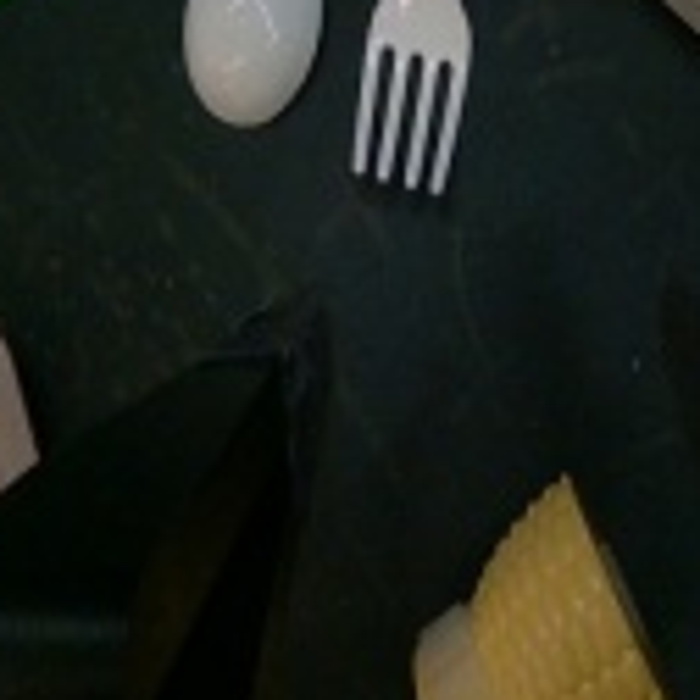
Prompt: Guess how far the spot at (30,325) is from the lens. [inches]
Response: ~7.9 in

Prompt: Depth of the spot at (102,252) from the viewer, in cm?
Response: ~20.1 cm

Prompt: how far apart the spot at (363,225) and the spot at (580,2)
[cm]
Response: ~6.4 cm

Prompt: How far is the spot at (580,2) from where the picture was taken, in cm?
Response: ~19.4 cm

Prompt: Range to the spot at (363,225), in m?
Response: ~0.196 m

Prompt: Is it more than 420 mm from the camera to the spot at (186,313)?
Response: no

